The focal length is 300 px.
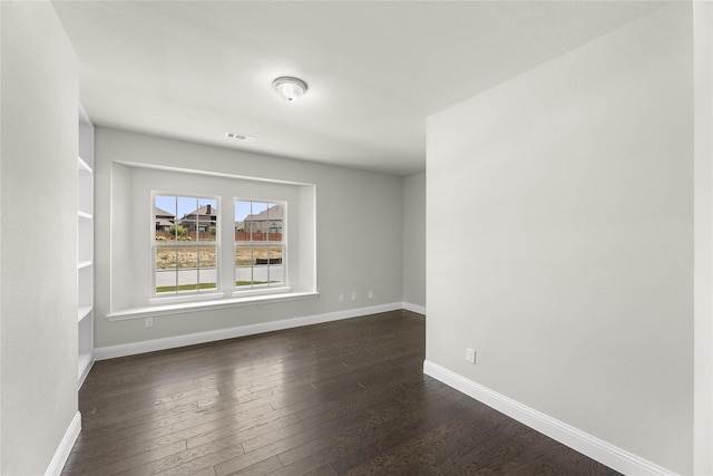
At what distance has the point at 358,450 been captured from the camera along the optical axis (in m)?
1.92

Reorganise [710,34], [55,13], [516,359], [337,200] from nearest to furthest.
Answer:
[710,34], [55,13], [516,359], [337,200]

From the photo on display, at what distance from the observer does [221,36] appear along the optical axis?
6.04ft

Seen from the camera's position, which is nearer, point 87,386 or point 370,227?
point 87,386

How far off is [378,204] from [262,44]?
150 inches

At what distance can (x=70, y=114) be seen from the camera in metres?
1.92

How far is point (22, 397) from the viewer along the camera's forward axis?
1334 millimetres

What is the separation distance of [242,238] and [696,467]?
4.64 metres

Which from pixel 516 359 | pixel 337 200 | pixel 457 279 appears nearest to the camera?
pixel 516 359

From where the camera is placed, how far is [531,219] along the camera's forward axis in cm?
217

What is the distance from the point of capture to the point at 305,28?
5.81 feet

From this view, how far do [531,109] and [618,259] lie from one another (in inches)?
45.4

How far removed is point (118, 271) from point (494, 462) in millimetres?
4179

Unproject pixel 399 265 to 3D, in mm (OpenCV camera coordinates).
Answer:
(828, 538, 5836)

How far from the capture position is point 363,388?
8.93 feet

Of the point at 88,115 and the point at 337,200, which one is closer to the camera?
the point at 88,115

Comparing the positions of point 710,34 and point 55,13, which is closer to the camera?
point 710,34

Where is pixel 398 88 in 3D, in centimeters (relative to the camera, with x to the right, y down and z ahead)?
(34, -122, 246)

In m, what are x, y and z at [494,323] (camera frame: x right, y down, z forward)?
(1.09, 0.68, 2.40)

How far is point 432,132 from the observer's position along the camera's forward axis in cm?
297

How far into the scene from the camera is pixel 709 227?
1.05 meters

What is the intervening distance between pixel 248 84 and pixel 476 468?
3.07 metres

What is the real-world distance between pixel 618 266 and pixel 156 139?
14.9 ft
